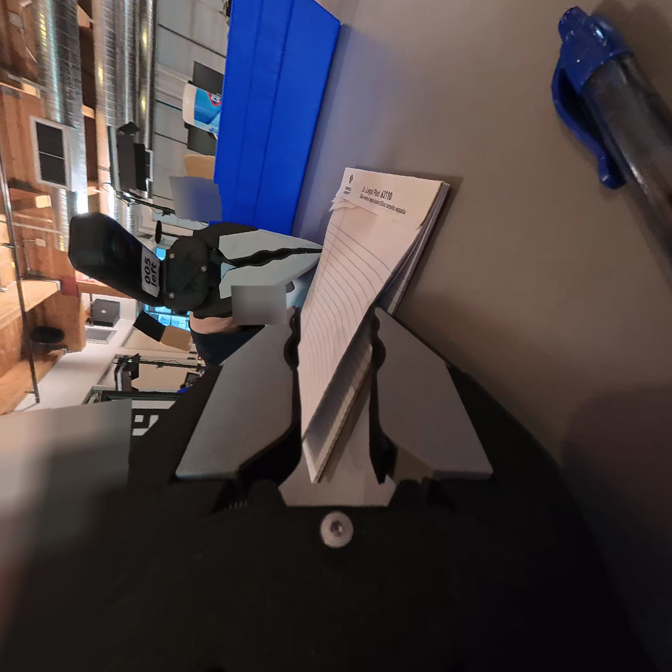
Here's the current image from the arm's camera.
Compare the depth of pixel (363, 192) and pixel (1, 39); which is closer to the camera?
pixel (363, 192)
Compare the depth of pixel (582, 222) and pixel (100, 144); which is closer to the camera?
pixel (582, 222)
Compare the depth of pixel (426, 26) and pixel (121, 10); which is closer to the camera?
pixel (426, 26)
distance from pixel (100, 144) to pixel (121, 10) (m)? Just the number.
2.026
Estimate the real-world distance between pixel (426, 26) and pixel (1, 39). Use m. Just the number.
5.650
